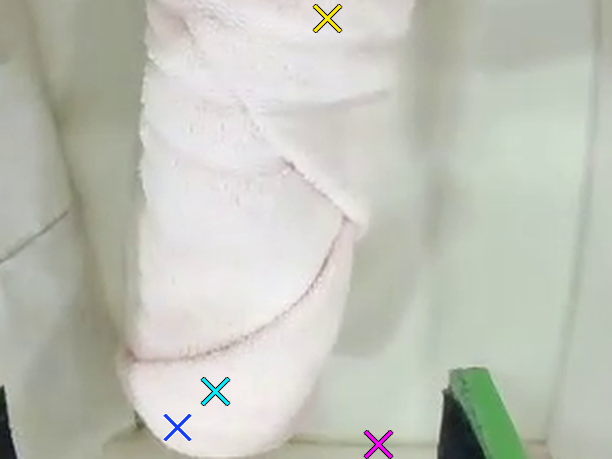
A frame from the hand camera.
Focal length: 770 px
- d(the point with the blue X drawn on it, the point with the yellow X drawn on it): 5.9in
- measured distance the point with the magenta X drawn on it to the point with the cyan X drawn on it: 5.0in
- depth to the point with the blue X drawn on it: 10.3in
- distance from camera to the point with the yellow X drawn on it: 7.4in
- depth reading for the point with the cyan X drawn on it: 9.8in
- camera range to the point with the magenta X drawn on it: 13.8in
